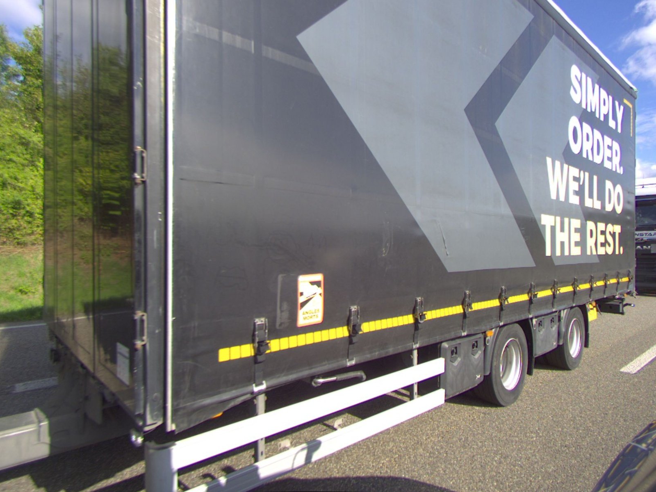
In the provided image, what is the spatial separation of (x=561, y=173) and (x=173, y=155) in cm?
426

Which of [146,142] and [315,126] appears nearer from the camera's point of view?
[146,142]

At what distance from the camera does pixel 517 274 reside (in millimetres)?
3687

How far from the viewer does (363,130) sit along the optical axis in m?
2.24

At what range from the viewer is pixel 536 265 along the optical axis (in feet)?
12.9

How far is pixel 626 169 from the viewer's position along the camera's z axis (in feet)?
20.1

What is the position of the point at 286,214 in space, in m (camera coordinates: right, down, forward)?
(-0.18, -0.13, 1.77)

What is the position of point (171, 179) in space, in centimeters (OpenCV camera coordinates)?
(-60, -24, 154)

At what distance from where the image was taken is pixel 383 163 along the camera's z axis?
2456mm

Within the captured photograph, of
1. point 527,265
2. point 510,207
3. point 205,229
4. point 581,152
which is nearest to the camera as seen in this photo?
point 205,229

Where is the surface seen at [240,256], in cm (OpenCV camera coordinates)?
(-38, 4, 174)

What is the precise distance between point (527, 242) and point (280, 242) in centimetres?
280

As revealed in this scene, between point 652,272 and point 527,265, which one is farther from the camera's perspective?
point 652,272

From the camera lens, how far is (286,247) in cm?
189

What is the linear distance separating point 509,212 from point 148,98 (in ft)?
9.84

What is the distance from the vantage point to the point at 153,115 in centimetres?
159

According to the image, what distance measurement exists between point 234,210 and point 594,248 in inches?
197

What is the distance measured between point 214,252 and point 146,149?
0.46m

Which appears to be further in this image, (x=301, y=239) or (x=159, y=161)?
(x=301, y=239)

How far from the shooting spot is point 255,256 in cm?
179

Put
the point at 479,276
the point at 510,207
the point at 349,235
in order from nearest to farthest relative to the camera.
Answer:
1. the point at 349,235
2. the point at 479,276
3. the point at 510,207

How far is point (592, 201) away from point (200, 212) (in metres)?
5.19

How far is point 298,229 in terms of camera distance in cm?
190
